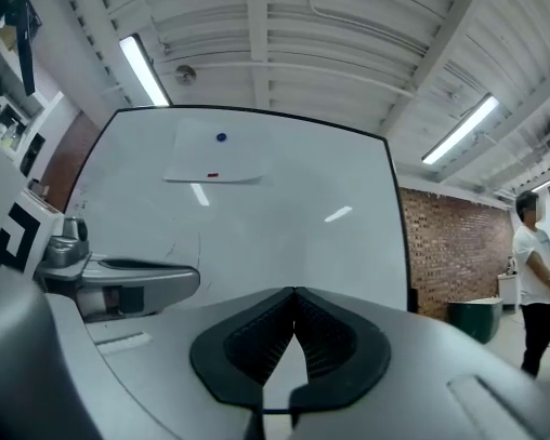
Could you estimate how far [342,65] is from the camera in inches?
38.43

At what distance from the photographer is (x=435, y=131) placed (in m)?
1.257

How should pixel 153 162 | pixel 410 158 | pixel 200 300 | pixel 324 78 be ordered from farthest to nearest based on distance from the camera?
1. pixel 410 158
2. pixel 324 78
3. pixel 153 162
4. pixel 200 300

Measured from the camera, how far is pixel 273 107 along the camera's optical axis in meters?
1.574

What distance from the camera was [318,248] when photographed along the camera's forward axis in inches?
15.15

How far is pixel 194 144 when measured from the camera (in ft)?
1.439

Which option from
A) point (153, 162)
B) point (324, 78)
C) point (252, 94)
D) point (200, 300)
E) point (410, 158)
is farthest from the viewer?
point (410, 158)

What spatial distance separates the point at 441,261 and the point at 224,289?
2.953 metres

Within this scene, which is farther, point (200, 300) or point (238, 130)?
point (238, 130)

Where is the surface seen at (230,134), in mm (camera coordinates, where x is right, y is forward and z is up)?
(-140, 453, 255)

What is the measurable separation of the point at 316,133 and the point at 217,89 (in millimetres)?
1606

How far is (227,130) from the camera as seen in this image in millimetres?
457

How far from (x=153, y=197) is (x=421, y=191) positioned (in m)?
3.144

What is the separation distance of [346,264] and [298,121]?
1.512ft

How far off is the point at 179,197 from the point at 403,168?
2913 millimetres

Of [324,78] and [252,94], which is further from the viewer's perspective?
[252,94]

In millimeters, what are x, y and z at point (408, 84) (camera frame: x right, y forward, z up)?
(1187, 912, 1238)

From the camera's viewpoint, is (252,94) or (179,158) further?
(252,94)

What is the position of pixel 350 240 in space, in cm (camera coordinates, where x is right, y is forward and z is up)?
(19.3, 39.3, -5.5)

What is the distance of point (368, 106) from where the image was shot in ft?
4.340

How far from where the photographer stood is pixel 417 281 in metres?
1.661

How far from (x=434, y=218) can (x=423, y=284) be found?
1.061 meters

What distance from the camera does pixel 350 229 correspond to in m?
0.400
